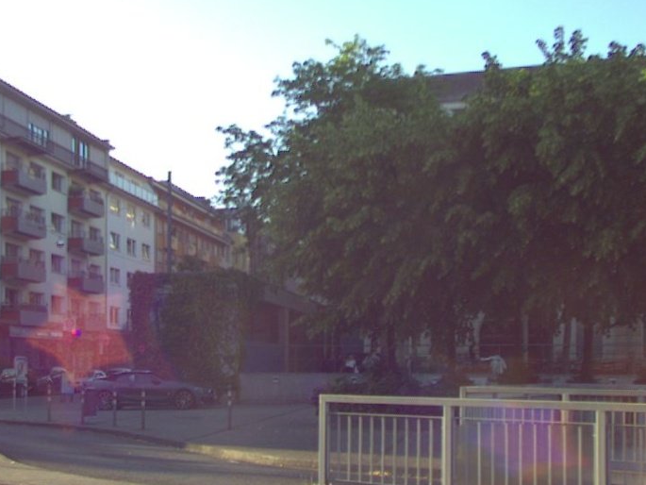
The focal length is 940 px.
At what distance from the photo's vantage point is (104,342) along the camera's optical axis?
228 ft

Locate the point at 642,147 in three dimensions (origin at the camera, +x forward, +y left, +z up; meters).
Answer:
(18.65, -5.72, 1.61)

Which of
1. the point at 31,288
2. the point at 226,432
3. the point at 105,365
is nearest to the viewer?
the point at 226,432

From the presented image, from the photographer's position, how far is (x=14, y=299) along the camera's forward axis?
58446mm

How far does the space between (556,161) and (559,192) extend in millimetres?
706

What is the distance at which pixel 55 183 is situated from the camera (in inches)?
2580

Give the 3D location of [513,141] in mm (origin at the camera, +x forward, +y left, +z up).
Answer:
(19684, -3644, 1883)

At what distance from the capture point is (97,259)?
69.0 m

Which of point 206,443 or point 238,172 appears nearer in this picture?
point 206,443

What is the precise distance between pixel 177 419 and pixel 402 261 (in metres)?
10.4

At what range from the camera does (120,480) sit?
12098 mm

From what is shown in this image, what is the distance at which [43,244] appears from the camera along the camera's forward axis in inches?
2448

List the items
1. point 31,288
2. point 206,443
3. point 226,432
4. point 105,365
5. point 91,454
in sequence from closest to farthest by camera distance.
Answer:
point 91,454
point 206,443
point 226,432
point 31,288
point 105,365

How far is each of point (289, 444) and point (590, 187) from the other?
7096mm

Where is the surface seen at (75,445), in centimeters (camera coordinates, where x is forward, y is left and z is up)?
(1805, 492, -392)

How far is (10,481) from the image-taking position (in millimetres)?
11127

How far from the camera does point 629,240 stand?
18.6 meters

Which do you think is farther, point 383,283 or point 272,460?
point 383,283

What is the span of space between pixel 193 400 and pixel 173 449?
1391cm

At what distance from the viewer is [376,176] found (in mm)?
19626

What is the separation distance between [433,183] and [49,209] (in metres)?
48.0

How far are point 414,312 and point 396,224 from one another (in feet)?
5.94

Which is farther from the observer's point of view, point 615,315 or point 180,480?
point 615,315
